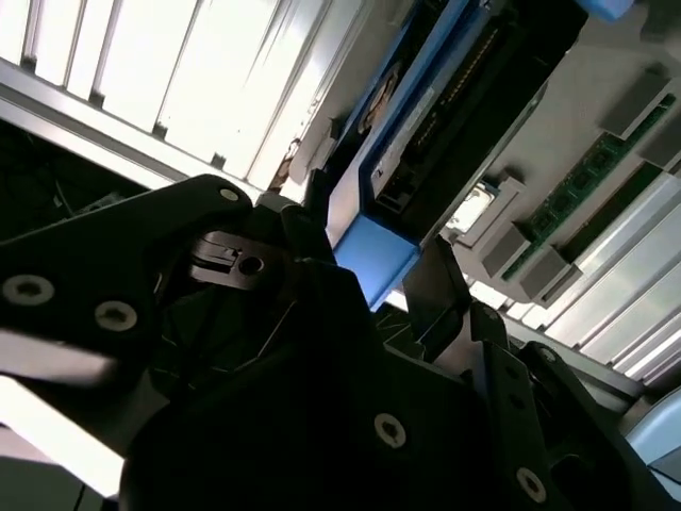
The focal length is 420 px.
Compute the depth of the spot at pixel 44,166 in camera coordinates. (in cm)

112.7cm

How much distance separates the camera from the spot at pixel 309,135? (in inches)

10.2in

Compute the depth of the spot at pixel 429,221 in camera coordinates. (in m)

0.121m

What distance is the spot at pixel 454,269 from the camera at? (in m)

0.136m

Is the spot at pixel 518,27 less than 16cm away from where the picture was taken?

yes

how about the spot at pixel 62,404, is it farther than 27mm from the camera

yes

